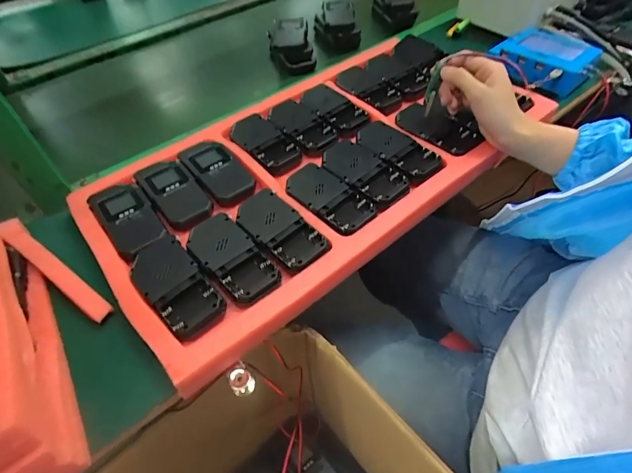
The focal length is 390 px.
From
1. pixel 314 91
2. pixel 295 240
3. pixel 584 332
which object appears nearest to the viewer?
pixel 584 332

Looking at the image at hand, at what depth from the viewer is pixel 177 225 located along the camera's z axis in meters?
0.439

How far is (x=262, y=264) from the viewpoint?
0.394 m

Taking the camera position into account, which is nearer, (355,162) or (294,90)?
(355,162)

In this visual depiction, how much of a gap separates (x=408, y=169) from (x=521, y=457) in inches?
12.27

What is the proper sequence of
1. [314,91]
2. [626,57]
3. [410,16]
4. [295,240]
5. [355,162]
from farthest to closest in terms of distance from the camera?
[410,16], [626,57], [314,91], [355,162], [295,240]

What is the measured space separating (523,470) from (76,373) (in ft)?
1.288

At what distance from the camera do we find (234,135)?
52.8 cm

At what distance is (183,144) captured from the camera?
0.518 meters

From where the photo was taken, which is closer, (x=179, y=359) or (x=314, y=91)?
(x=179, y=359)

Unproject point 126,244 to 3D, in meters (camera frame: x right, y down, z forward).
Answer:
(-0.203, 0.009, 0.417)

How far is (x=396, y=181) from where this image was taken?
18.00 inches

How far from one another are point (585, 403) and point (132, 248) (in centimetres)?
42.2

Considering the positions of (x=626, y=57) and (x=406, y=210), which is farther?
(x=626, y=57)

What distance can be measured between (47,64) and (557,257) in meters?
0.910

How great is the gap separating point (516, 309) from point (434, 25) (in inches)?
23.12

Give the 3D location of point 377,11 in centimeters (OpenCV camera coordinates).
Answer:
(14.1, -52.0, 89.9)

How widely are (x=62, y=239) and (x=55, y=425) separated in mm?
234

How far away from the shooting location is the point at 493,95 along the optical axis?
0.433m

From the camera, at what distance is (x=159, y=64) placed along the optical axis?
0.819 metres

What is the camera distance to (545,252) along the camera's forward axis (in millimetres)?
542

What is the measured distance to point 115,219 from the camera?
1.435 ft

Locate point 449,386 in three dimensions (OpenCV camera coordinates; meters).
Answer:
(0.177, 0.200, 0.519)
